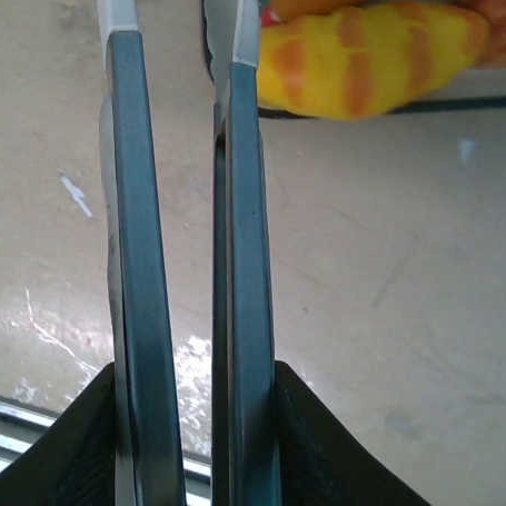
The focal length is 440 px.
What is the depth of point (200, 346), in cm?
28.5
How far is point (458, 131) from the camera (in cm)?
25.7
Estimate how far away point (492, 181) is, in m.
0.257
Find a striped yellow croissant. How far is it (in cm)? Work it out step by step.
Pixel: (357, 56)
Endpoints: (366, 6), (380, 113)
Size in the image = √((380 − 366)² + (113 − 6)²) = 108 px
Physical size ≈ 5.4 cm
Depth = focal length × physical size ÷ size in the image = 440 × 5.4 ÷ 108 = 22.0 cm
